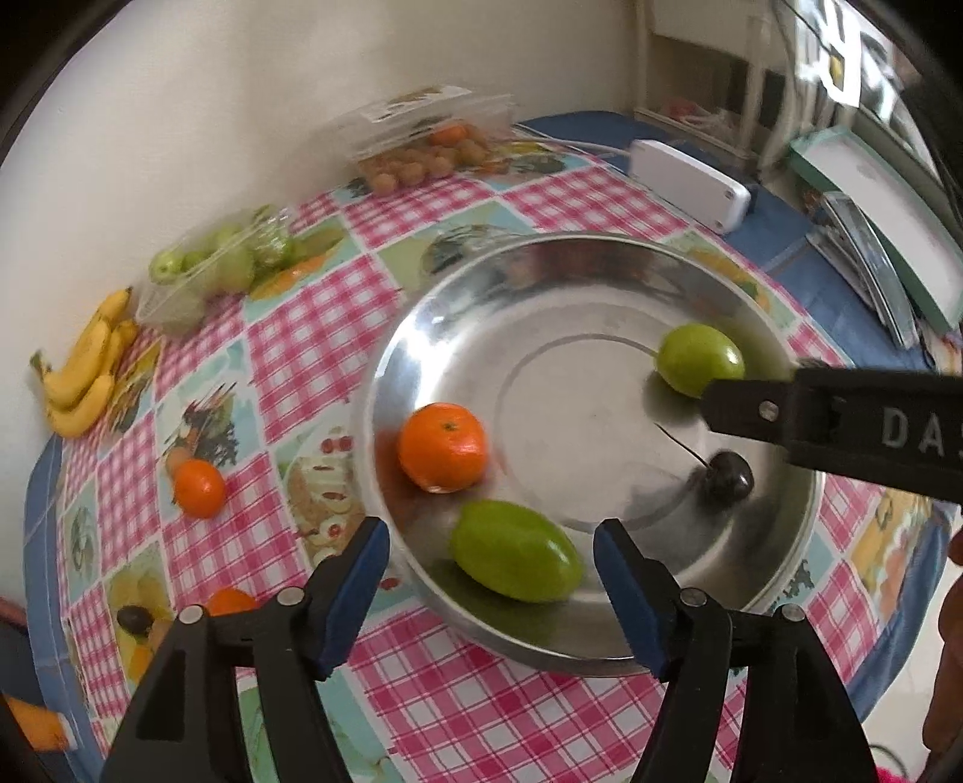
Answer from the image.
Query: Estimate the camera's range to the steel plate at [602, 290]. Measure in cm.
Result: 21.6 cm, roughly.
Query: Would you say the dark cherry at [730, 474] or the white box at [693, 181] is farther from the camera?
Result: The white box is the farther one.
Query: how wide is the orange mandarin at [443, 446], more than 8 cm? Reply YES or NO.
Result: NO.
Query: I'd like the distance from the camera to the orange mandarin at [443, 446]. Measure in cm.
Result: It's about 15.2 cm away.
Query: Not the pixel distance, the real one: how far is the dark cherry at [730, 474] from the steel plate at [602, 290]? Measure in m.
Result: Close to 0.137 m.
